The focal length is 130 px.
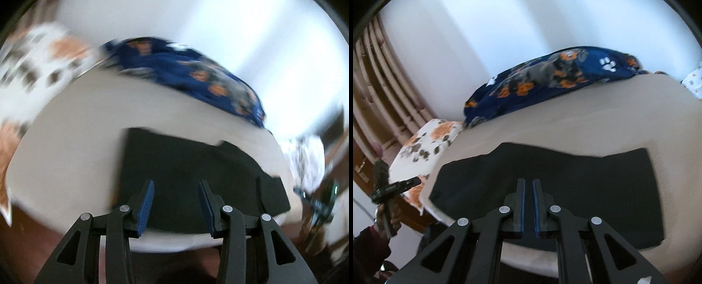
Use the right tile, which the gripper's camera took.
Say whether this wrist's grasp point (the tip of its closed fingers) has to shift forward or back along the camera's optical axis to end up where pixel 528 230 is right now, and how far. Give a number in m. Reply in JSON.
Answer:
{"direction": "forward", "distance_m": 0.052}

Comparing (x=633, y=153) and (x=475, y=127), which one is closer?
(x=633, y=153)

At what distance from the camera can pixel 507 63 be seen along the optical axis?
583 millimetres

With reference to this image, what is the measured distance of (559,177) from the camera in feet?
0.750

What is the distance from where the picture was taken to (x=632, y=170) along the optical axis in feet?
0.540

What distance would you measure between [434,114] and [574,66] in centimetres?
119.3

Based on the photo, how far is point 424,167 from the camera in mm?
585

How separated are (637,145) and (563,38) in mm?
527

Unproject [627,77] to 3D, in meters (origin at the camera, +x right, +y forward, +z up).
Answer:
(0.388, 0.352, 0.270)

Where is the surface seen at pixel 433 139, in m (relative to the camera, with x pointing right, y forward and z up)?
(-0.590, 0.697, 0.059)

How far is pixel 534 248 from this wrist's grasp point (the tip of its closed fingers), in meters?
0.121

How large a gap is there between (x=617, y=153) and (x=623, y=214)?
12.0cm

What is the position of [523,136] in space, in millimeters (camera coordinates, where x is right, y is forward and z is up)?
(-9, 398, 34)

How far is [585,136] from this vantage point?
0.937 feet

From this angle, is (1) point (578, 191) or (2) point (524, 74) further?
(2) point (524, 74)

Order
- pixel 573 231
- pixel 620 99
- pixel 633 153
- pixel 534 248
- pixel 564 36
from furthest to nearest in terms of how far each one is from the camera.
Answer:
pixel 564 36 → pixel 620 99 → pixel 633 153 → pixel 534 248 → pixel 573 231

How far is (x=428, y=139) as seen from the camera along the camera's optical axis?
0.694 m

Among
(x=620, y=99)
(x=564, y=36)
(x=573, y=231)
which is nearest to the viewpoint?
(x=573, y=231)

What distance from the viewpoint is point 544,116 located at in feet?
1.388

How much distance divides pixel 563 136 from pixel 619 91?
0.259 metres

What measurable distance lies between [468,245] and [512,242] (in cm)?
16.6

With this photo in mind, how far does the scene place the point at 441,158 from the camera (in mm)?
635

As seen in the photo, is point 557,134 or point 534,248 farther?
point 557,134

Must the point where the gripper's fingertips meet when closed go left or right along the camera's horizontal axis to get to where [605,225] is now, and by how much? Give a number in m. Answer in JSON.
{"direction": "right", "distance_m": 0.045}

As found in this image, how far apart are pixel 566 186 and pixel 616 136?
0.157 meters

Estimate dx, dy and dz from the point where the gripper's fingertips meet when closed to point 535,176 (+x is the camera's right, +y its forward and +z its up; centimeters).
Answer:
(1.5, 11.9, -1.7)

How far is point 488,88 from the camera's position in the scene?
0.646 m
